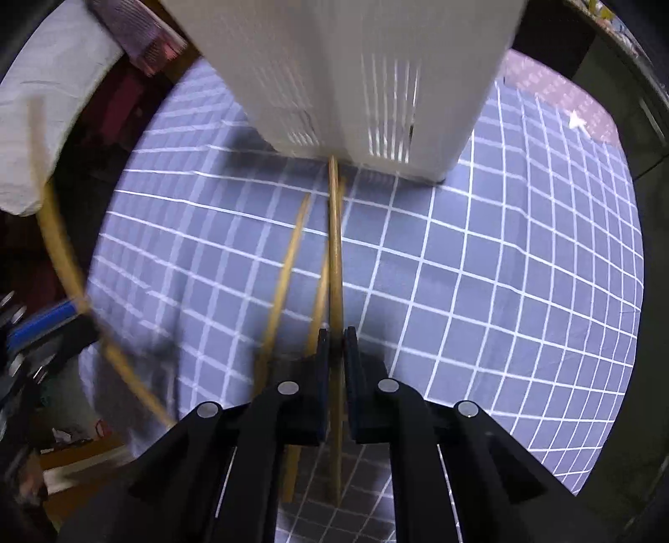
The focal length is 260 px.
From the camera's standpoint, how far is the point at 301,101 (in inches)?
4.48

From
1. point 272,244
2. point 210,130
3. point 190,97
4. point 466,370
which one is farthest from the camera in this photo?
point 190,97

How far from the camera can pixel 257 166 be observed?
17.3 cm

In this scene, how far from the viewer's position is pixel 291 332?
150 mm

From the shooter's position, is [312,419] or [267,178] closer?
[312,419]

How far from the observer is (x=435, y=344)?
13.5 cm

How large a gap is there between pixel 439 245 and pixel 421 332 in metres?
0.052

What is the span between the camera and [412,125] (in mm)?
109

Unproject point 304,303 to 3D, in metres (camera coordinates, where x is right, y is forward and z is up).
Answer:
(-0.017, 0.151, -0.017)

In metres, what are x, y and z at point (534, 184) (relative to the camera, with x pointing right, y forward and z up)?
(0.148, 0.135, 0.066)

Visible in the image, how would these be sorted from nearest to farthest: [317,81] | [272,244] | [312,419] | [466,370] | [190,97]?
[312,419] < [317,81] < [466,370] < [272,244] < [190,97]

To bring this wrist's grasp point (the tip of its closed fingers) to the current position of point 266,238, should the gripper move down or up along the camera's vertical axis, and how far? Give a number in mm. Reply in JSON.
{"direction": "up", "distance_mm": 61}

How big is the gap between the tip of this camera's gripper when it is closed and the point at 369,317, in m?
0.028

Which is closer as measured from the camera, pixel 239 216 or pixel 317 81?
pixel 317 81

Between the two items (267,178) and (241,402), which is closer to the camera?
(241,402)

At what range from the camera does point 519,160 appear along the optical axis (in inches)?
5.50

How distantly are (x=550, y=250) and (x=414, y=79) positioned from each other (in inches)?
5.55

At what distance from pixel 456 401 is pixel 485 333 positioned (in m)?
0.044

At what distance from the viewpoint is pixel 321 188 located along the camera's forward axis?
0.161m

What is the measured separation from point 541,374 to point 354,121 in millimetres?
195

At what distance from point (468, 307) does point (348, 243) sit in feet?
0.266

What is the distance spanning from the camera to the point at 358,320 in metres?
0.145

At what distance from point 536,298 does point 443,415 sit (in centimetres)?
11.9

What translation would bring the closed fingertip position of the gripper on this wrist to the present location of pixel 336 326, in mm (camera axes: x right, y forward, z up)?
(1, 12, 8)

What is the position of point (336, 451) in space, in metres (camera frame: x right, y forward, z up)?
(0.003, 0.131, -0.108)

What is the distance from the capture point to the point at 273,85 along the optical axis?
0.103 meters

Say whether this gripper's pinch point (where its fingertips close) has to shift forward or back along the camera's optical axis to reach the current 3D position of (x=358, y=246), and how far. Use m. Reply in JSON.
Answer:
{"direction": "forward", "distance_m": 0.022}
